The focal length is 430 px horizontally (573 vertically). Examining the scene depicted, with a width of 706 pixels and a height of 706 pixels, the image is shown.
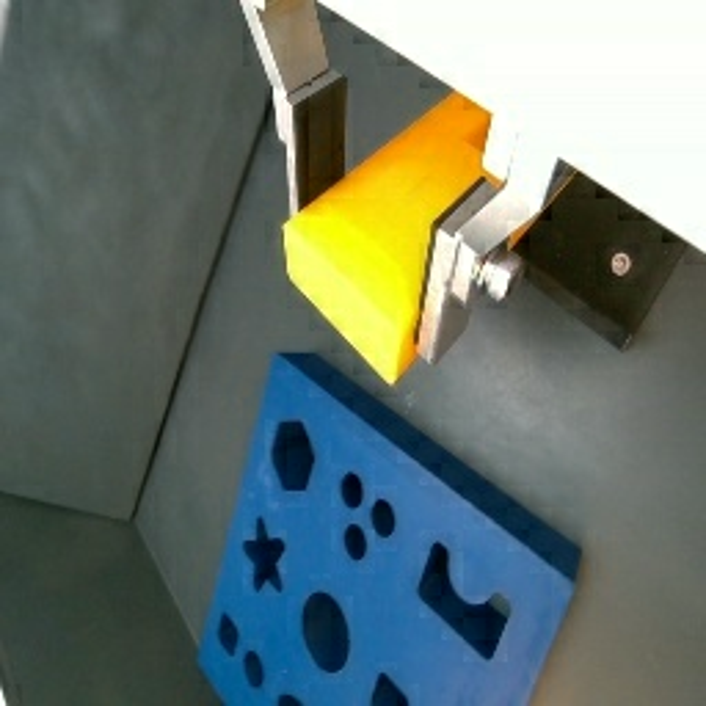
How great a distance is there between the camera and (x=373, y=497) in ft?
0.944

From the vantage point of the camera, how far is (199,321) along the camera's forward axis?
45.9cm

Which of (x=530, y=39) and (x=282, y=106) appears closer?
(x=530, y=39)

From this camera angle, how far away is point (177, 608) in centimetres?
47.7

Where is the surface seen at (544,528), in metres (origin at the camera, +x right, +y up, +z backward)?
(0.125, -0.081, -0.268)

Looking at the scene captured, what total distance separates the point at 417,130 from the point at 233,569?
11.80 inches

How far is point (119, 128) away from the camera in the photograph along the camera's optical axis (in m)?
0.383

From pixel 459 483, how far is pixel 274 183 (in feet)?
0.863

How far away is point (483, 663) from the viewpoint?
0.248 metres

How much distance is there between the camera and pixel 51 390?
0.452 metres

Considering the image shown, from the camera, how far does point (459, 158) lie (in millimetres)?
172

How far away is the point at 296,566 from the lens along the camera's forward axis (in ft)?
1.061

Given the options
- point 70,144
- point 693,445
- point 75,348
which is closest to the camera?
point 693,445

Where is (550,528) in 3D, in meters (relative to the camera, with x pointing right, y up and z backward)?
(0.130, -0.081, -0.271)

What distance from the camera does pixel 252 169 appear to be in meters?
0.418

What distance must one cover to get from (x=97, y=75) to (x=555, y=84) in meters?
0.416

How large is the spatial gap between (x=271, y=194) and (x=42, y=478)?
0.358m

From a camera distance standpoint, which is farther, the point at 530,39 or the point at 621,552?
the point at 621,552

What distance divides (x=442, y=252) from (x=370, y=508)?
0.663 feet

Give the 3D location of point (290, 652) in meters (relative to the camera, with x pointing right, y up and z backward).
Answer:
(-0.041, -0.169, -0.326)

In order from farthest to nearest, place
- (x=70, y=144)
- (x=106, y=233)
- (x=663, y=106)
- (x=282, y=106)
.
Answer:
(x=106, y=233) > (x=70, y=144) > (x=282, y=106) > (x=663, y=106)

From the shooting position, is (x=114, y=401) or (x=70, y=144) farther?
(x=114, y=401)
